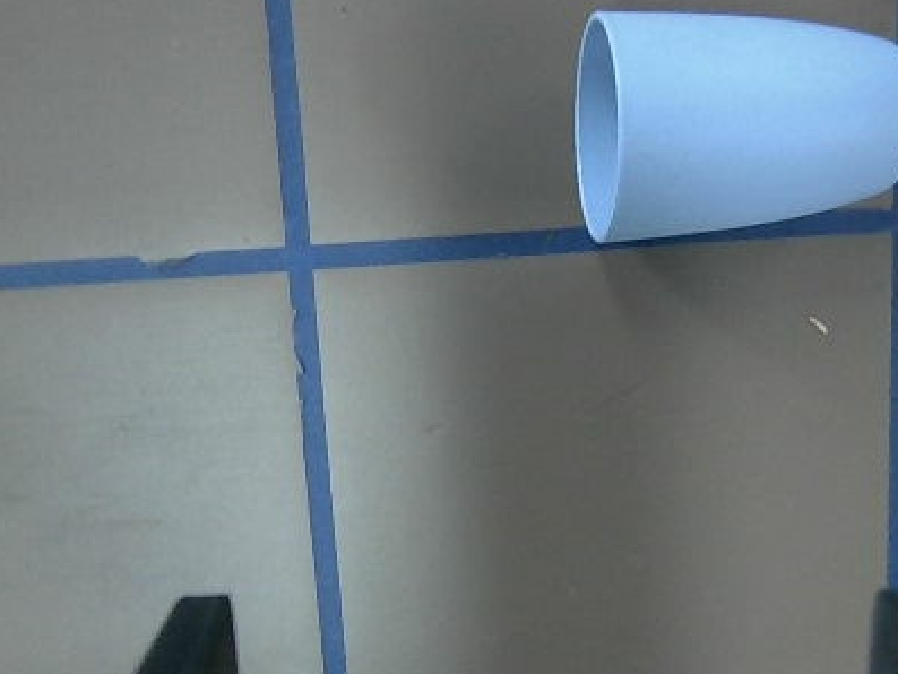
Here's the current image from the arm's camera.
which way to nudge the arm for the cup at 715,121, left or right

right

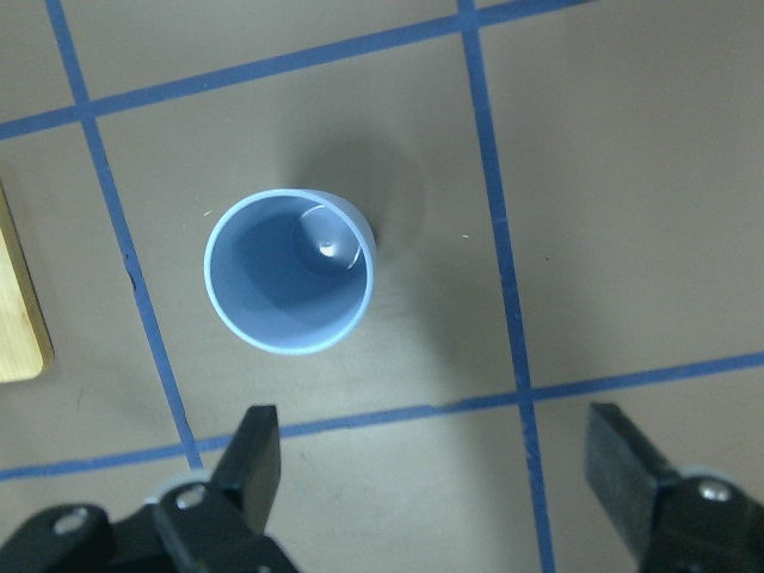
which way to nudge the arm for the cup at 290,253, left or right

left

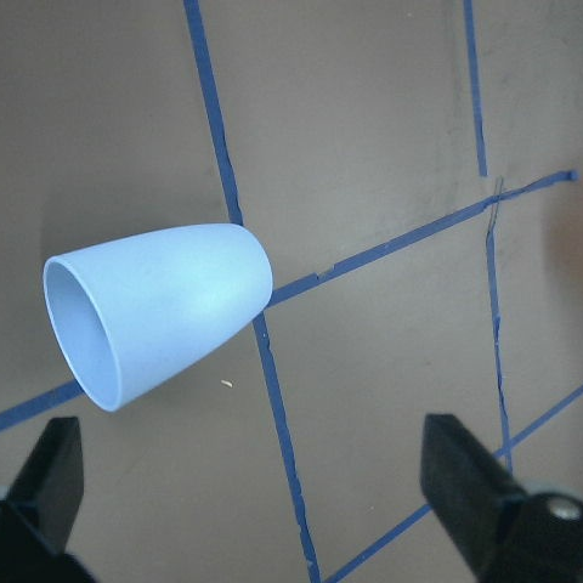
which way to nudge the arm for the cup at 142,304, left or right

left

